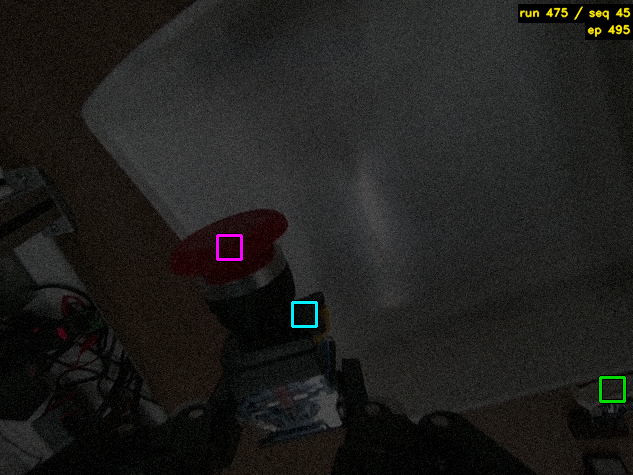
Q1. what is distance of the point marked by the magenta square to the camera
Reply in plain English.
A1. Somewhere near 4.4 in.

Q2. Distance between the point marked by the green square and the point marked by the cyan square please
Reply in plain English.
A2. Roughly 20.4 in.

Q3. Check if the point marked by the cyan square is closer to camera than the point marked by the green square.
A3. Yes.

